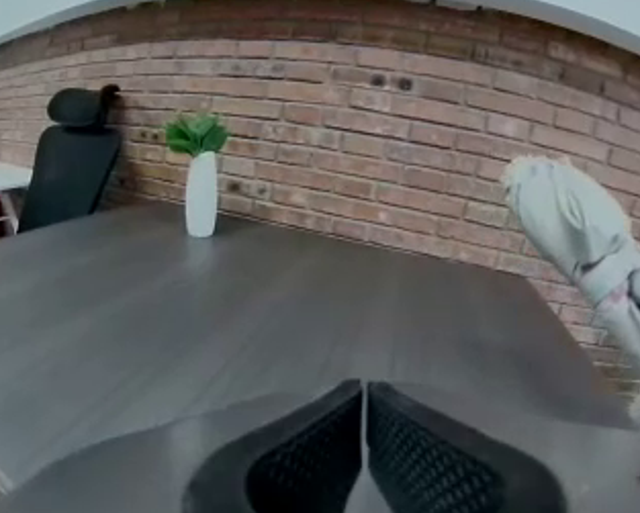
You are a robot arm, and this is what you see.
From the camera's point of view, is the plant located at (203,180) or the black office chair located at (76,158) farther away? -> It's the black office chair.
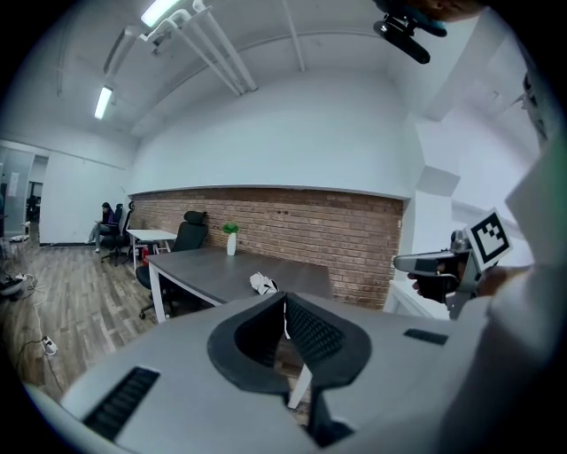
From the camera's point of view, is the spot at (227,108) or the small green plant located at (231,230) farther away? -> It's the spot at (227,108).
